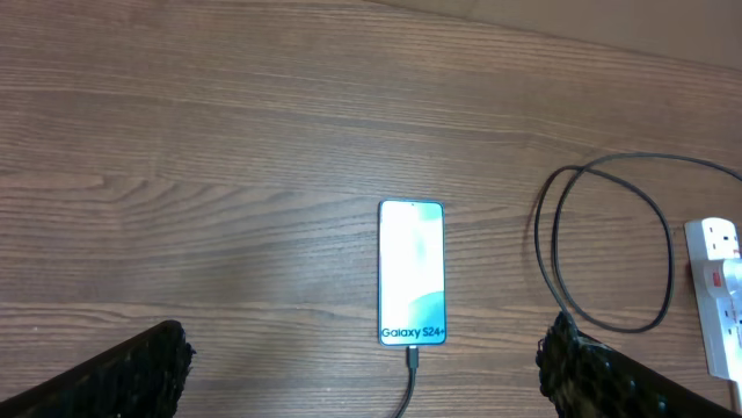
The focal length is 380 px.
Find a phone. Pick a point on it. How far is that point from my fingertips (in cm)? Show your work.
Where the fingertips would meet: at (368, 343), depth ≈ 9.5 cm
Phone: at (410, 218), depth ≈ 42.6 cm
Forward = object depth − fingertip depth = 42.6 − 9.5 = 33.1 cm
Right of the fingertips ≈ 4.5 cm
Down from the fingertips ≈ -2.3 cm
Distance = √(forward² + right² + down²) = √(33.1² + 4.5² + (-2.3)²) = 33.5 cm
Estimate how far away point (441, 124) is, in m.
0.467
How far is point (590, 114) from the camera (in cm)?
52.4
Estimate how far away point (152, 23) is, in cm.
41.1
